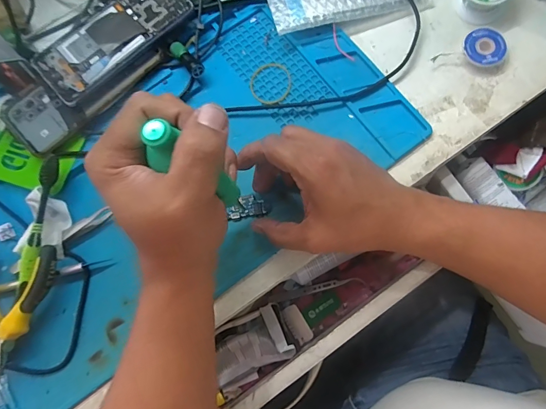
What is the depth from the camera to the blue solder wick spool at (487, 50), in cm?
38.1
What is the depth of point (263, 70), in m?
0.381
